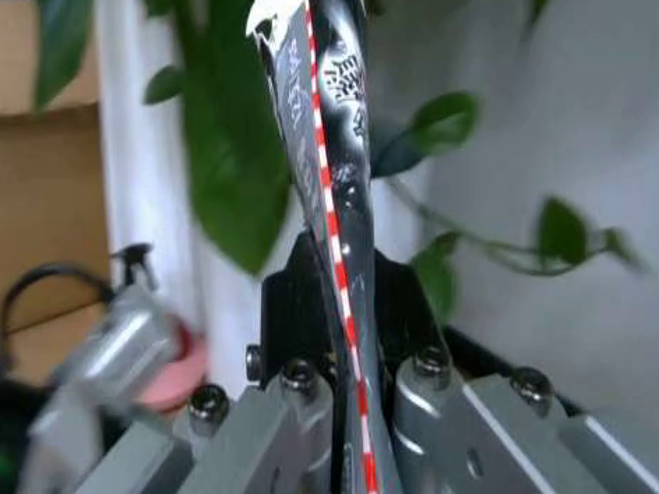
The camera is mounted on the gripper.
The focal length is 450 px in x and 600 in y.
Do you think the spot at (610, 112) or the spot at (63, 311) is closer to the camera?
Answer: Measured from the camera, the closer of the spot at (610, 112) and the spot at (63, 311) is the spot at (610, 112).
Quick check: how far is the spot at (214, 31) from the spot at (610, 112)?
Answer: In the real scene, the spot at (214, 31) and the spot at (610, 112) are separated by 63.4 centimeters, point to point.
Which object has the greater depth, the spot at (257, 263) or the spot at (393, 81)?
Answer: Between the spot at (393, 81) and the spot at (257, 263), the one that lies farther from the camera is the spot at (393, 81).
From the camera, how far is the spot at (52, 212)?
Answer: Looking through the camera, the spot at (52, 212) is about 96.5 centimeters away.
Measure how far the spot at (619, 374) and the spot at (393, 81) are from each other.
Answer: The segment joining the spot at (619, 374) and the spot at (393, 81) has a length of 60.6 centimeters.
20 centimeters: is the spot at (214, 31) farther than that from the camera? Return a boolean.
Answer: True
